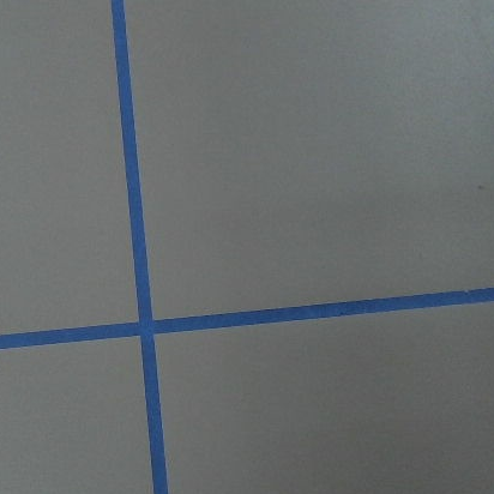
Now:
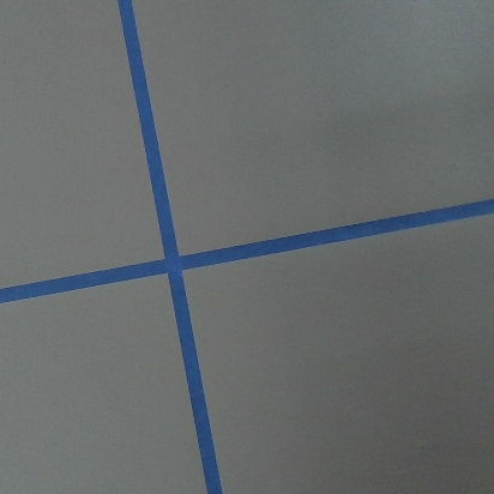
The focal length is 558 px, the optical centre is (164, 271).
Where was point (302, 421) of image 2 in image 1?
[257, 491]
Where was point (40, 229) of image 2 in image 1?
[23, 283]
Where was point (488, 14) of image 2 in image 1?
[462, 117]
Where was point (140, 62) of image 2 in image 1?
[133, 134]
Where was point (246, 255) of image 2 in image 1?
[216, 325]
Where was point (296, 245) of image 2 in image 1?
[265, 319]
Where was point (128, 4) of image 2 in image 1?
[126, 78]
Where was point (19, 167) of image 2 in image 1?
[9, 222]
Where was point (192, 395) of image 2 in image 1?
[153, 456]
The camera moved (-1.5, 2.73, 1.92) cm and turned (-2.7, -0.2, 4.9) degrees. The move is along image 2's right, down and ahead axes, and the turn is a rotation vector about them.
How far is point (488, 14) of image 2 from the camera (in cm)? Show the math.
Same point in image 1: (462, 117)
Lens distortion: small
Without the rotation = (462, 117) rotated by (2.7, 0.2, -4.9) degrees = (453, 62)
Parallax in y = 62 − 14 = 48 px
Pixels from centre = 62 − 271 = -209 px
Depth = (focal length × move down − pixels from centre × move ahead) / parallax = (558 × 2.73 − (-209) × 1.92) / 48 = (1523.34 − (-401.28)) / 48 = 1924.62 / 48 = 40.1 cm
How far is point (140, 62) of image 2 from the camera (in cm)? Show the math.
Same point in image 1: (133, 134)
Lens distortion: small
Without the rotation = (133, 134) rotated by (2.7, 0.2, -4.9) degrees = (122, 109)
Parallax in y = 109 − 62 = 47 px
Pixels from centre = 109 − 271 = -162 px
Depth = (focal length × move down − pixels from centre × move ahead) / parallax = (558 × 2.73 − (-162) × 1.92) / 47 = (1523.34 − (-311.04)) / 47 = 1834.38 / 47 = 39.0 cm
